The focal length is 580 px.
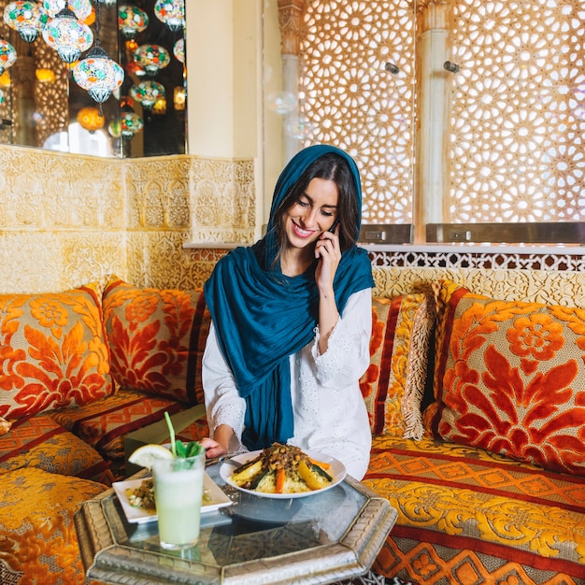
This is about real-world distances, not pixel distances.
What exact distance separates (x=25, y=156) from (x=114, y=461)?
1388mm

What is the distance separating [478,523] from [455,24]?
208cm

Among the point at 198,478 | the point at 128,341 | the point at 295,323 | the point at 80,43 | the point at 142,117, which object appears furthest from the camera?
the point at 142,117

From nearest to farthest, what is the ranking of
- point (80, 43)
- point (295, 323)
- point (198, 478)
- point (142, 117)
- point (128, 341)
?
point (198, 478) → point (295, 323) → point (80, 43) → point (128, 341) → point (142, 117)

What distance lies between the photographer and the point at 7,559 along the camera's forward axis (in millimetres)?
1461

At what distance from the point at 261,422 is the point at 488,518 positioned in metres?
0.65

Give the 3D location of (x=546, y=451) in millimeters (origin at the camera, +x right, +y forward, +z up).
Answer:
(773, 1762, -485)

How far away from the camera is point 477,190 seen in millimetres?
2533

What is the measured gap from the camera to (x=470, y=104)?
251 centimetres

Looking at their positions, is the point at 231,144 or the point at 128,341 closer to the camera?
the point at 128,341

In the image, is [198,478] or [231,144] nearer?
[198,478]

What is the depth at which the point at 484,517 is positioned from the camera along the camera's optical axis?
4.78ft

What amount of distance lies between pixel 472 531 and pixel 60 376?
162 centimetres

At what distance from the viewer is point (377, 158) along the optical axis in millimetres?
2717

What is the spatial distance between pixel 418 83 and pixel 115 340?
1784 millimetres

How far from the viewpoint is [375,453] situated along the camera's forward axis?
194 centimetres

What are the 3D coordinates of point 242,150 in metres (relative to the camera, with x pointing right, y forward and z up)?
(-0.26, 2.97, 0.73)

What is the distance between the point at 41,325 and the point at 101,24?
1.60 meters

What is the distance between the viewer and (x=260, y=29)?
2908 mm

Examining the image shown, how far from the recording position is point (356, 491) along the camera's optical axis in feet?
3.81

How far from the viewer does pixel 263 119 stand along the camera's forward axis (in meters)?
2.94

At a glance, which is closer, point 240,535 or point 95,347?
point 240,535

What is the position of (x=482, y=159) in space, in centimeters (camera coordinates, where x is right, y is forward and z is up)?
(82, 250, 58)
